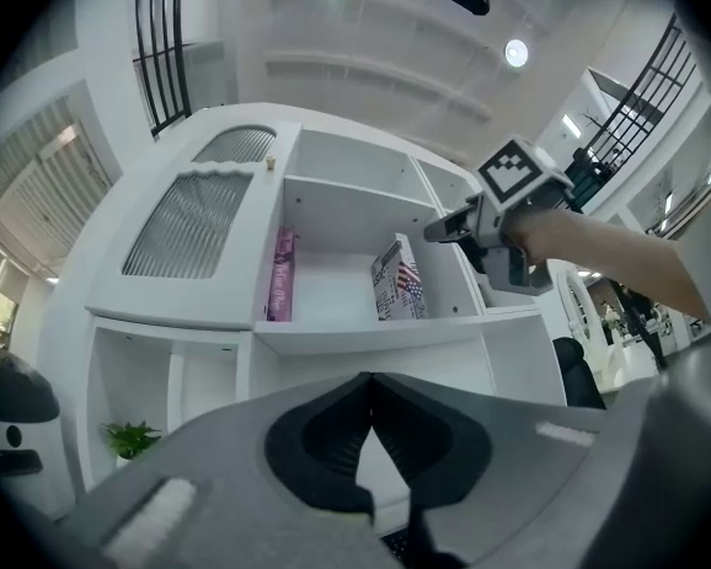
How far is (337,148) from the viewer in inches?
22.05

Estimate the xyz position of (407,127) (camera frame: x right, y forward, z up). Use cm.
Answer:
(112.7, 334.3, 356.6)

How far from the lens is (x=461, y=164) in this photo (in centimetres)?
390.0

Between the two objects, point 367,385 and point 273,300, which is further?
point 273,300

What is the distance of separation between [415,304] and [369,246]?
276 mm

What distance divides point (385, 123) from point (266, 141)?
14.421 feet

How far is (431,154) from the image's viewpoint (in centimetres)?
135.8

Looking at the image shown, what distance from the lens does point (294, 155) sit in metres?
0.458

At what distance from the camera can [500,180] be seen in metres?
0.142

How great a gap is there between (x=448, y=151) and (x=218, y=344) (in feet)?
17.824

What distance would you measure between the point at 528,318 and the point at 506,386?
24.8 cm

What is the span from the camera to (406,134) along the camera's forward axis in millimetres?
3491

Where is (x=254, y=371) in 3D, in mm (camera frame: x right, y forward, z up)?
(-125, 202, -107)

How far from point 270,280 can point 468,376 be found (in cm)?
63.0

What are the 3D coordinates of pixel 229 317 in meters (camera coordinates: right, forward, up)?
(-0.150, 0.198, -0.039)

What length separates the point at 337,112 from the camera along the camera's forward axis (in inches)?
120.41

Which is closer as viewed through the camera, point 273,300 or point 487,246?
point 487,246

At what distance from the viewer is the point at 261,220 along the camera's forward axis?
0.272 m

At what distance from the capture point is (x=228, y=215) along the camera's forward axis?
0.267 meters

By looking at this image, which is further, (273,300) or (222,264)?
(273,300)

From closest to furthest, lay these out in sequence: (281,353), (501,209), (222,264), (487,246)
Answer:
1. (501,209)
2. (487,246)
3. (222,264)
4. (281,353)

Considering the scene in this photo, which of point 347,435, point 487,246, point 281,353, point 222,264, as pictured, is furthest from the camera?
point 281,353

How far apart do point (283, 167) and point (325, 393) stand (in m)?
0.428
